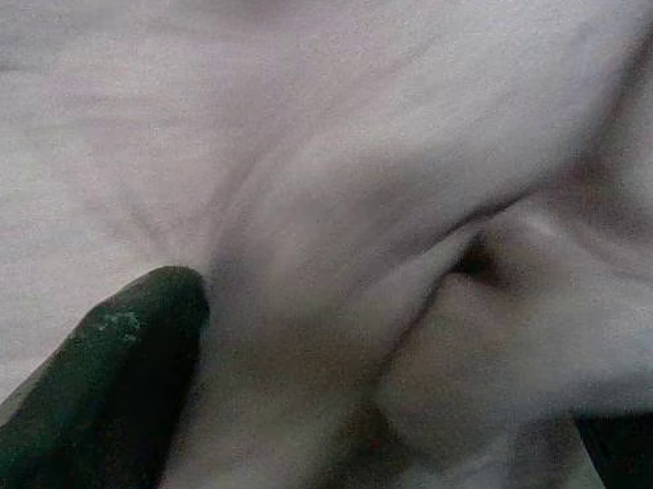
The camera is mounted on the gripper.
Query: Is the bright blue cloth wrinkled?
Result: It's wrinkled, but pale, not bright blue.
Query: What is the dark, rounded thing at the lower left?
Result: Probably a gripper finger
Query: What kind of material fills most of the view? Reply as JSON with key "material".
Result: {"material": "fabric"}
Query: Would you say pixel x=161, y=125 or the blanket at pixel x=443, y=278 is farther from the camera?
Result: pixel x=161, y=125
